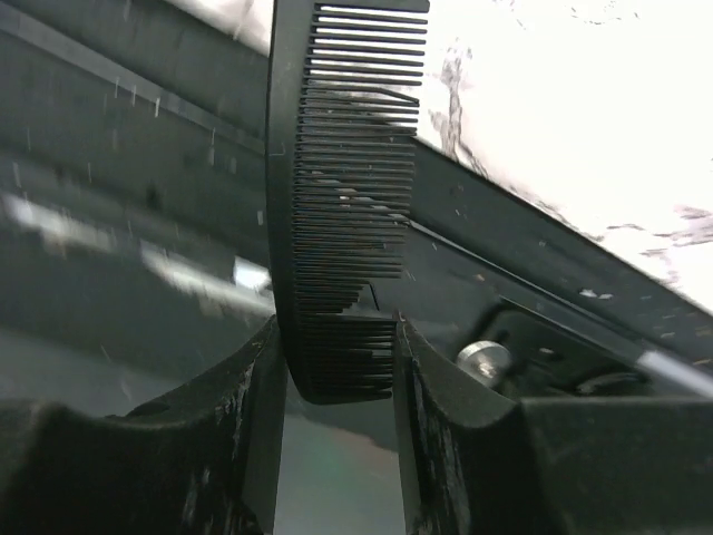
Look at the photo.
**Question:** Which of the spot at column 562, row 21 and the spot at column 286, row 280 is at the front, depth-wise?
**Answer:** The spot at column 286, row 280, it seems.

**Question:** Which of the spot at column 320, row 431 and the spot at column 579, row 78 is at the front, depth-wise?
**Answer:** The spot at column 579, row 78, it seems.

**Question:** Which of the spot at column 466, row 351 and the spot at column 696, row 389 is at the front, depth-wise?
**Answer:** The spot at column 466, row 351, it seems.

